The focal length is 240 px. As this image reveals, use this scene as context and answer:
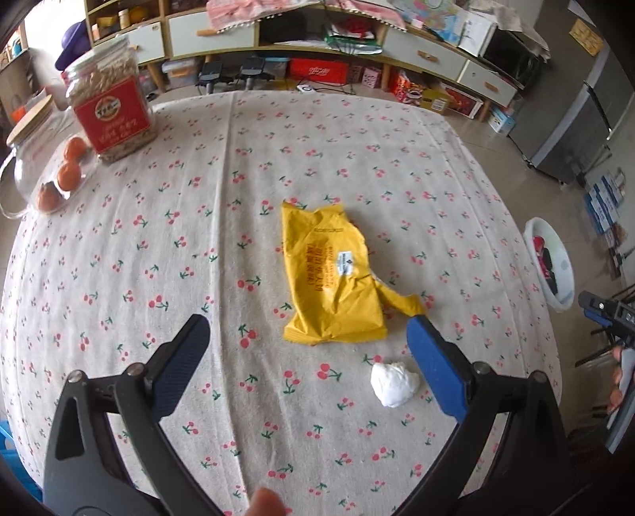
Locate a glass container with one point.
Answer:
[24, 159]

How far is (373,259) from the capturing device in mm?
211

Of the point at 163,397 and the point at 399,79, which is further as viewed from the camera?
the point at 399,79

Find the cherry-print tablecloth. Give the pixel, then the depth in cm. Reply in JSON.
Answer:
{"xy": [199, 222], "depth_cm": 20.1}

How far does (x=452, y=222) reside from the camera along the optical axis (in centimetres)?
24.5

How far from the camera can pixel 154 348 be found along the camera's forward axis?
0.487ft

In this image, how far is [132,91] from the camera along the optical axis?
0.569ft

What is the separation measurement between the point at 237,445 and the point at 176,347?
111 millimetres

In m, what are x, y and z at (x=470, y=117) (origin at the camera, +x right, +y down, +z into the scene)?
(1.025, -0.834, 1.119)

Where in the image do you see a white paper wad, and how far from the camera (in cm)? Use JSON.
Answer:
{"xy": [394, 383], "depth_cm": 14.5}

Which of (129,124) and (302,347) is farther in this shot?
(129,124)

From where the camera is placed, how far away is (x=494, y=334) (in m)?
0.187

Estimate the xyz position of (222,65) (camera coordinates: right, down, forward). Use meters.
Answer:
(-0.361, -0.787, 0.779)

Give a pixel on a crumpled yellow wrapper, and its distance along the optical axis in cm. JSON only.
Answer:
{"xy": [332, 281], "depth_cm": 18.2}

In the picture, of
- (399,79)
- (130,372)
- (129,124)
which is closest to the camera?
(130,372)

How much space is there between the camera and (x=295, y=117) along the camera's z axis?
0.291 metres

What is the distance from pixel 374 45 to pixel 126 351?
1.235m

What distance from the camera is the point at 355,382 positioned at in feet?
0.531

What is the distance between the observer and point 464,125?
1.048m

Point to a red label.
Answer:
[109,107]

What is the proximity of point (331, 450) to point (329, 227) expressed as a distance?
0.593 ft

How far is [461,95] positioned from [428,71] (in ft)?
1.063
